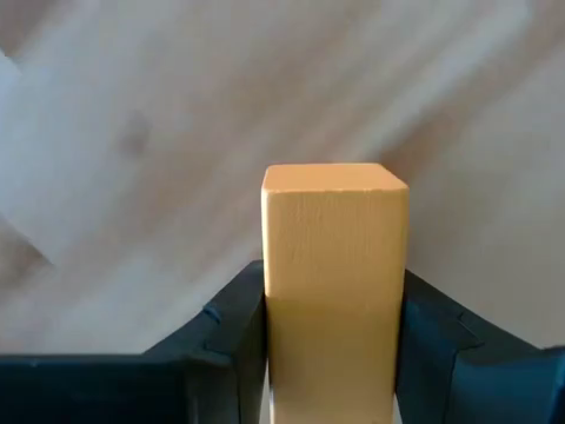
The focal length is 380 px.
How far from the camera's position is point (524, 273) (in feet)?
0.382

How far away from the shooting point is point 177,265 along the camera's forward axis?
0.122 meters

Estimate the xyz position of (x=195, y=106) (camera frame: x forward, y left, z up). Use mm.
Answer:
(110, 25, 30)

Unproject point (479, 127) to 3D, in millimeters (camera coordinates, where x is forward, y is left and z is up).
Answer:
(107, -56, 24)

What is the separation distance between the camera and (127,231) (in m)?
0.120

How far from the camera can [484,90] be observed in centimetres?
10.5

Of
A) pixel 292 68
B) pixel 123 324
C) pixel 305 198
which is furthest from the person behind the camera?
pixel 123 324

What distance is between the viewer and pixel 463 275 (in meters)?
0.118

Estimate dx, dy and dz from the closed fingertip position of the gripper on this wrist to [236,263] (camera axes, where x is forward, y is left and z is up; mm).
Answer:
(12, 27, 4)

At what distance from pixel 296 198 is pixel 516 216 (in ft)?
0.256

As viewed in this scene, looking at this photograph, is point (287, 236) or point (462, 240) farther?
point (462, 240)

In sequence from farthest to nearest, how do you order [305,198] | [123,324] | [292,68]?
[123,324], [292,68], [305,198]

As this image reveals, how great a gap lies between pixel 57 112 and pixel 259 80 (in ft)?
0.198

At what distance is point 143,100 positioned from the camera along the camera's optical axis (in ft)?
0.362

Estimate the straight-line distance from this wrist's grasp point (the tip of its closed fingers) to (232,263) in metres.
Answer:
0.031

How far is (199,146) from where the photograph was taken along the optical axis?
113 mm

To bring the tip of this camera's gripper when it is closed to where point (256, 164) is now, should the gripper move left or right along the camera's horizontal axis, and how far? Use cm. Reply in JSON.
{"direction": "left", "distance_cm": 2.0}

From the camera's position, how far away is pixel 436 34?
0.335ft

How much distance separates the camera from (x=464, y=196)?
0.112 metres

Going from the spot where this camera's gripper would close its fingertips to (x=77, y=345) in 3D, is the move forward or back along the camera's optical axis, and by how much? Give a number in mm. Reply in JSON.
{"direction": "forward", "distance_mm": 22}

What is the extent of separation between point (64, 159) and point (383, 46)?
3.88 inches

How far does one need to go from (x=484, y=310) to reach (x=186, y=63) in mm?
118

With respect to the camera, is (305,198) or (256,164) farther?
(256,164)

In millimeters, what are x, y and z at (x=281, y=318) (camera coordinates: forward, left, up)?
(80, 0, -22)

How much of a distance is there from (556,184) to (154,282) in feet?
0.414

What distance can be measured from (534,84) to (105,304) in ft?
0.480

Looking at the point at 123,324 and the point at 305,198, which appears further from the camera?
the point at 123,324
